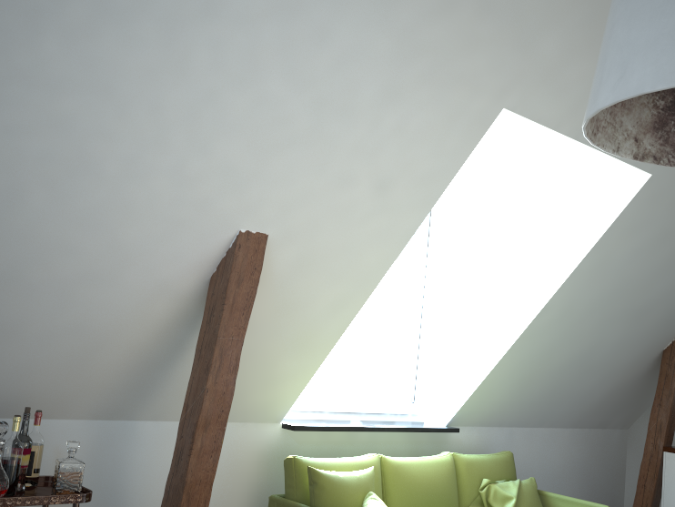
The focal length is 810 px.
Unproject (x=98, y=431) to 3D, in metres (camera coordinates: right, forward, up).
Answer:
(-1.14, 3.89, -0.85)

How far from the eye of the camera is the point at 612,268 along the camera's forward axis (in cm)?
517

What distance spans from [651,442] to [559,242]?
2273 mm

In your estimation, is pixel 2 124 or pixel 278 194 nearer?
pixel 2 124

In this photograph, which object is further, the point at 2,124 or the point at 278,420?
the point at 278,420

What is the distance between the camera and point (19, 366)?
3.44 m

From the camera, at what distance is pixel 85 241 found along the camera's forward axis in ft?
10.4

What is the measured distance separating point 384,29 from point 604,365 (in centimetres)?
386

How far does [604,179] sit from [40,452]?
3.48 meters

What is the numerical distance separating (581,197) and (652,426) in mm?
2379

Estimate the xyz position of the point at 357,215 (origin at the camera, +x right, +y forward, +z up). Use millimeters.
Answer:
(96, 3766, 179)

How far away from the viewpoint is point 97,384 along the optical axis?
3725 millimetres

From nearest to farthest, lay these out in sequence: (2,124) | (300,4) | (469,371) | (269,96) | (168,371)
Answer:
1. (2,124)
2. (300,4)
3. (269,96)
4. (168,371)
5. (469,371)

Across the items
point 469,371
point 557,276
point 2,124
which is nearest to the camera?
point 2,124

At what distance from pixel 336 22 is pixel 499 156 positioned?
188cm

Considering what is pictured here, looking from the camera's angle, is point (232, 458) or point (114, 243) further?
point (232, 458)

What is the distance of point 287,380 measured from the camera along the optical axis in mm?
4373

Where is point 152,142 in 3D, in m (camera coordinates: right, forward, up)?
(-0.69, 3.00, 0.41)

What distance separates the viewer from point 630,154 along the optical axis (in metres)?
2.01

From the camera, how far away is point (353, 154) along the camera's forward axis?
3500 millimetres

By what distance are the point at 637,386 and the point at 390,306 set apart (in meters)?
21.0

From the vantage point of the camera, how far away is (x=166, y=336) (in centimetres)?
372

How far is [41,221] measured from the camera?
3.02 meters
